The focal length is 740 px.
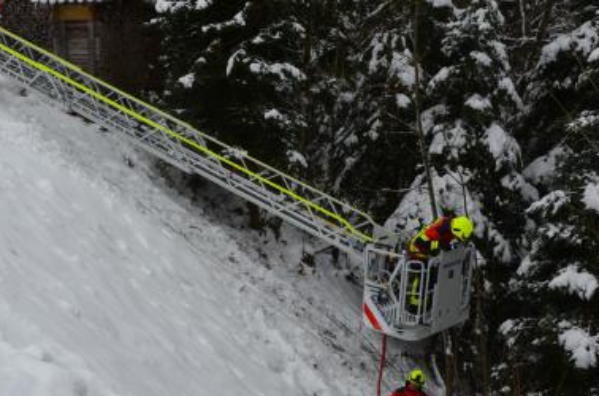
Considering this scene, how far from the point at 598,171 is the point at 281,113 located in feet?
20.3

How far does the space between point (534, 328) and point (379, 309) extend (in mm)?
3705

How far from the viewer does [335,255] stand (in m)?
19.9

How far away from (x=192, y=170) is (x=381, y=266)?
4273 millimetres

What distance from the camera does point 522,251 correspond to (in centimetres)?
1749

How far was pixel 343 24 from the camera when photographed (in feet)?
67.4

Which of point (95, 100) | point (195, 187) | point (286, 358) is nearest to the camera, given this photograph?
point (286, 358)

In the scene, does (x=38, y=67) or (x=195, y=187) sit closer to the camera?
(x=38, y=67)

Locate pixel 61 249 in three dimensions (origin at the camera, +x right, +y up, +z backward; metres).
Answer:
(-3.18, -0.68, -9.54)

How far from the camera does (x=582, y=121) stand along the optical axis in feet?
44.7

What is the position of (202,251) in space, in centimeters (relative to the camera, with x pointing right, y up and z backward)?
(-194, -105, -1449)

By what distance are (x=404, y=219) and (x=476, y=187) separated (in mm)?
1608

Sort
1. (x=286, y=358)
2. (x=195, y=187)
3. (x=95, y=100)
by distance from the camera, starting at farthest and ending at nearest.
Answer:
(x=195, y=187) → (x=95, y=100) → (x=286, y=358)

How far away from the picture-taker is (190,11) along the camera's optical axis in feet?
53.2

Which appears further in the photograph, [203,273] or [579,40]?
[579,40]

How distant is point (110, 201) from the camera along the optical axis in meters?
12.7

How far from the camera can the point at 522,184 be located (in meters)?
16.9

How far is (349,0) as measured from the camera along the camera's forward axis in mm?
20610

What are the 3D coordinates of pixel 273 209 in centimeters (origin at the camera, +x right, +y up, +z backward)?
(-51, -23, -1395)

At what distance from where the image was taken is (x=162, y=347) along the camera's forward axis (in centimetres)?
902

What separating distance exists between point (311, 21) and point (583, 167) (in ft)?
25.3

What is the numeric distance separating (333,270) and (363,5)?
7.57m

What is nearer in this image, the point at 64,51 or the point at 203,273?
the point at 203,273
